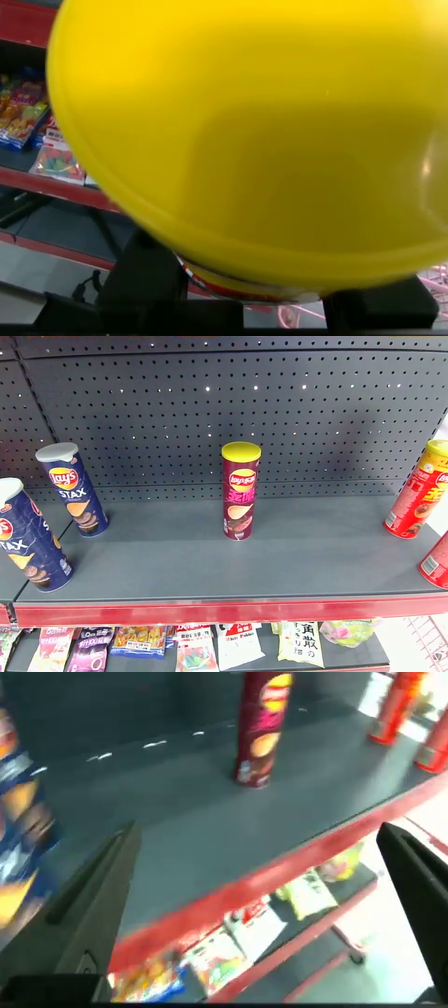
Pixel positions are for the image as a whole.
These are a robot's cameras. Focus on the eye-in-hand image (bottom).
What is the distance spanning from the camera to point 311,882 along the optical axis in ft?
2.90

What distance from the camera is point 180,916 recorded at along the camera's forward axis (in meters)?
0.35

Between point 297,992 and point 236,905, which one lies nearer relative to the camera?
point 236,905

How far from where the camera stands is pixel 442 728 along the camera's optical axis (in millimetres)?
573

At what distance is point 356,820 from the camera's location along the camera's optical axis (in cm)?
48.4

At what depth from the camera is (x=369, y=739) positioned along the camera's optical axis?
698 mm

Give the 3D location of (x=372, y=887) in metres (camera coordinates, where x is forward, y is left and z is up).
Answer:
(0.962, -0.479, -0.152)

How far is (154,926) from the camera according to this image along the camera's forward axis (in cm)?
33.7

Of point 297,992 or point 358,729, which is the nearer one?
point 358,729

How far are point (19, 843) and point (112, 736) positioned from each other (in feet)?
1.01

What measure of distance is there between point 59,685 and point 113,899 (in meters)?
0.43

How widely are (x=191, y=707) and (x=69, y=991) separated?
560mm

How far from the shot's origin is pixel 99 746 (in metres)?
0.51

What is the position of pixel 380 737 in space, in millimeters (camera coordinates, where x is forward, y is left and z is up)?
(683, -357, 233)

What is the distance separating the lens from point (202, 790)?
51.9 centimetres

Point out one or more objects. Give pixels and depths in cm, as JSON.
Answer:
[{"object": "maroon can", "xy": [261, 728], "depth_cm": 45.4}]

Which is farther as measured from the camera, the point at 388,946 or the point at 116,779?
the point at 388,946

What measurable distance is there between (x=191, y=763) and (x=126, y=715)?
5.29 inches
